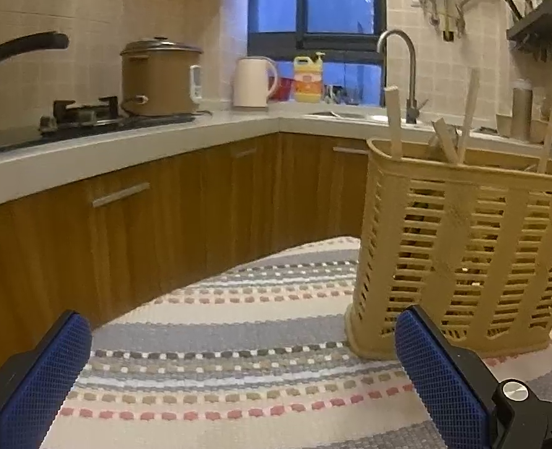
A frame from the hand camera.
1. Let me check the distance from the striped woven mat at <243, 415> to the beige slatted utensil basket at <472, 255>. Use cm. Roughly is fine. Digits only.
18
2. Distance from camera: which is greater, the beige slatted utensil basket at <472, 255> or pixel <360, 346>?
pixel <360, 346>
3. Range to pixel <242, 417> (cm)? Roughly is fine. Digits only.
21
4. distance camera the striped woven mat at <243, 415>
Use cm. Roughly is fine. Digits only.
21
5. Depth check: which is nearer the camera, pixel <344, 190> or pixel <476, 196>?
pixel <476, 196>
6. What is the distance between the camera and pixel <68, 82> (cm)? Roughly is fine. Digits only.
105
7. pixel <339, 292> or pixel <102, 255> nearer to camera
pixel <339, 292>
